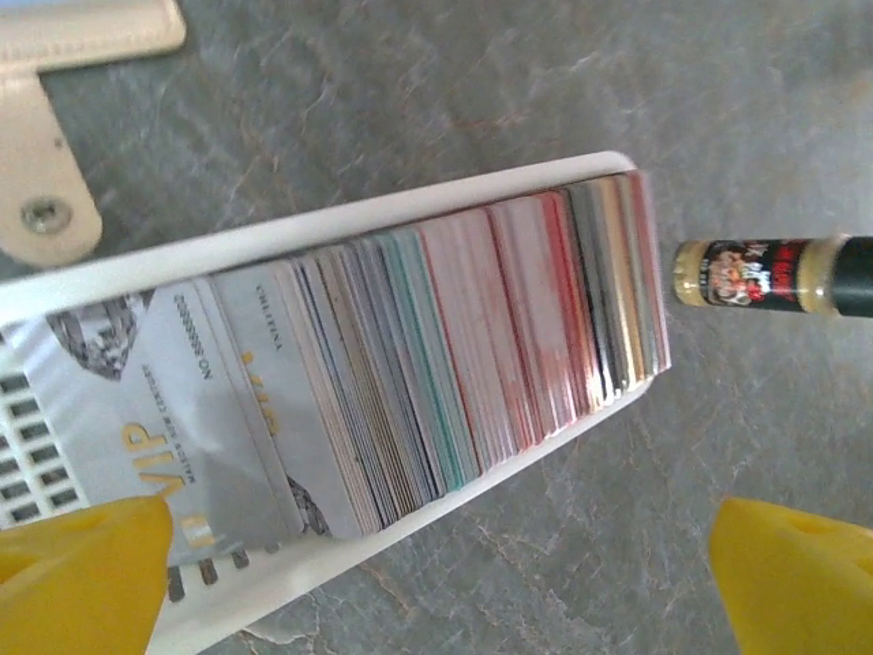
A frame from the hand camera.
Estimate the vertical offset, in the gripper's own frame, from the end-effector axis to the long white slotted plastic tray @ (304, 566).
down: 2.2 inches
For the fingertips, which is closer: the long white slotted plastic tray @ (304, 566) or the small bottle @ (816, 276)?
the long white slotted plastic tray
